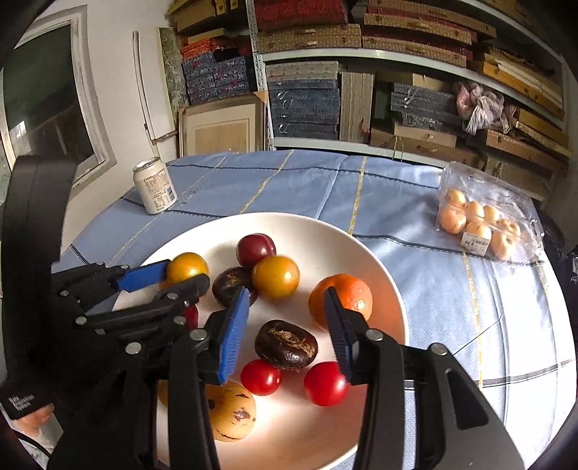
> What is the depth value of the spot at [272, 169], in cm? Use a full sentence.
From where the picture was taken, the spot at [272, 169] is about 41.5 cm away.
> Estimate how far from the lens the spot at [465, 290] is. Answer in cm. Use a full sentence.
The z-distance from the camera to the spot at [465, 290] is 17.7 cm.
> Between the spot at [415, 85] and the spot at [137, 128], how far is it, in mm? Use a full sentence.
distance from the spot at [137, 128] to the spot at [415, 85] is roughly 1571 mm
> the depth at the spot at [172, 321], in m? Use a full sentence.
Measured from the camera, the spot at [172, 321] is 0.097 m away.
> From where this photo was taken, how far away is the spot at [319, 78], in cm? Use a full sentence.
From the lens, the spot at [319, 78] is about 91.9 cm away.
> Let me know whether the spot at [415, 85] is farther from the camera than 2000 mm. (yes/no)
no
